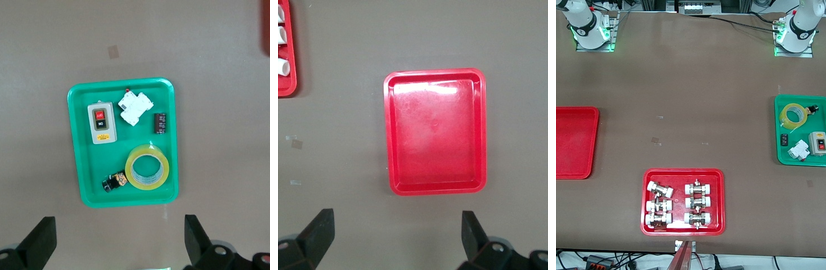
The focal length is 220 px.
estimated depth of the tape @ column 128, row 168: 54.8 cm
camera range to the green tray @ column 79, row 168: 57.5 cm
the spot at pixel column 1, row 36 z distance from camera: 52.9 cm
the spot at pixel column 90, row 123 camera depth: 52.8 cm
